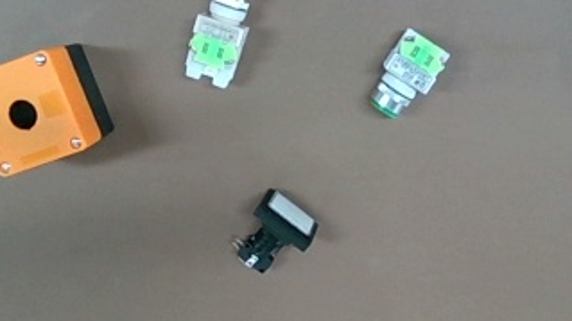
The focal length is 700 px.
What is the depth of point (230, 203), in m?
0.569
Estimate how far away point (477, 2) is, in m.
0.528
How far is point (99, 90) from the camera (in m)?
0.554
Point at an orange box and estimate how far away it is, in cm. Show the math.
Position in the image: (40, 110)
Endpoints: (19, 57), (55, 159)
Size in pixels = sqrt((55 - 19)^2 + (159 - 57)^2) = 108 px
Physical size ≈ 7.7 cm
Depth = focal length * physical size / size in pixels = 700 * 7.7 / 108 = 49.9 cm
